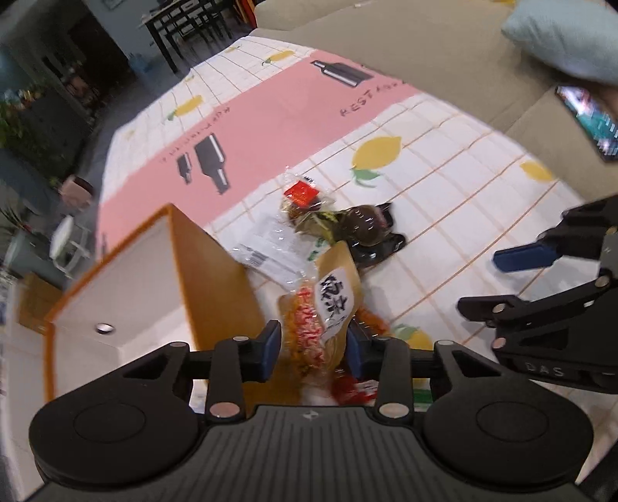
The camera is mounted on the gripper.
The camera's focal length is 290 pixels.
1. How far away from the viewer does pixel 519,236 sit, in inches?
8.2
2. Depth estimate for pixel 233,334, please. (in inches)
6.9
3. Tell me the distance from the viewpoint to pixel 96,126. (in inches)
106.8
